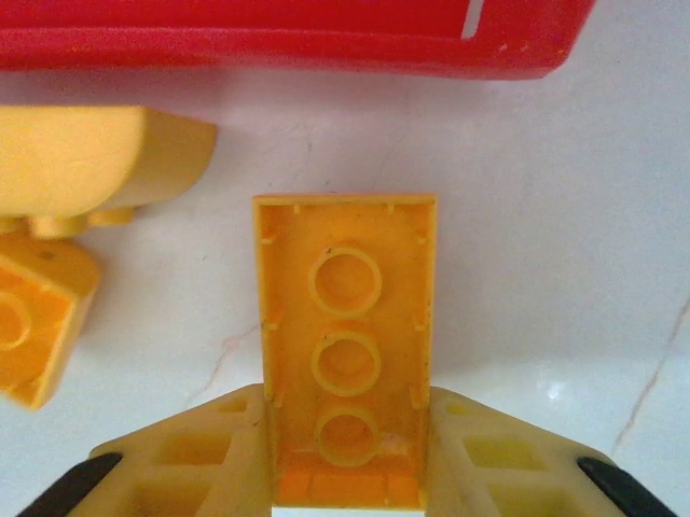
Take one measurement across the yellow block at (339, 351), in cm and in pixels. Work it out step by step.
Physical size: about 3.2 cm
Edge pixels: (263, 351), (429, 351)
Apparent size = 429 - 263 = 166 px
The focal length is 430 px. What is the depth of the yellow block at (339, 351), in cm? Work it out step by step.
Distance from the camera = focal length * physical size / apparent size = 430 * 3.2 / 166 = 8.3 cm
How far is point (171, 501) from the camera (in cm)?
6.1
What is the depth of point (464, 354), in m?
0.11
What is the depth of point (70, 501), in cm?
5.3
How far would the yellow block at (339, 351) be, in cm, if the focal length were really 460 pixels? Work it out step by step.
Distance from the camera = focal length * physical size / apparent size = 460 * 3.2 / 166 = 8.9 cm
